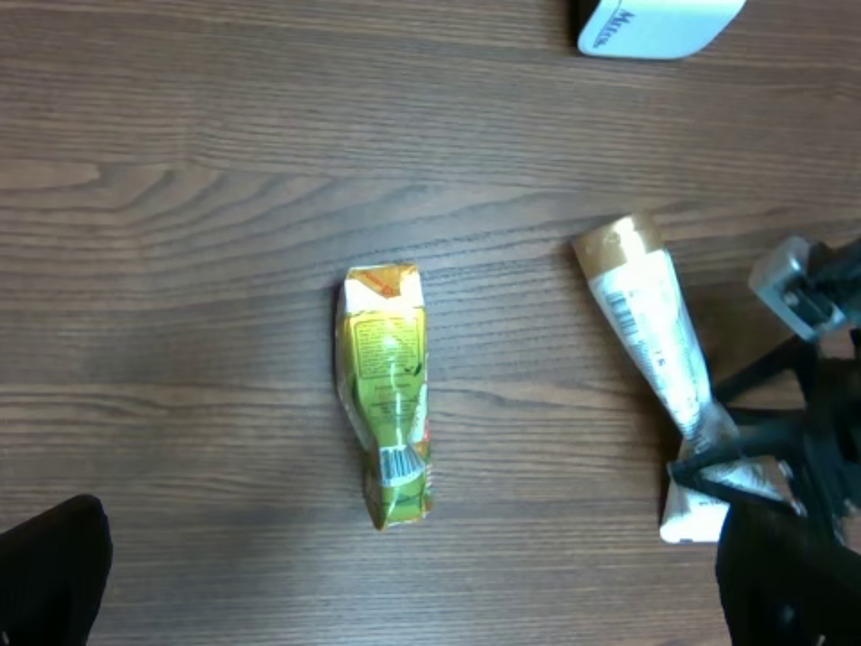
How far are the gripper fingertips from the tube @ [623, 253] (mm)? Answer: 271
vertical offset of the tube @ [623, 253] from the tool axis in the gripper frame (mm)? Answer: down: 35
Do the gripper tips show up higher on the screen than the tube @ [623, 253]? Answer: no
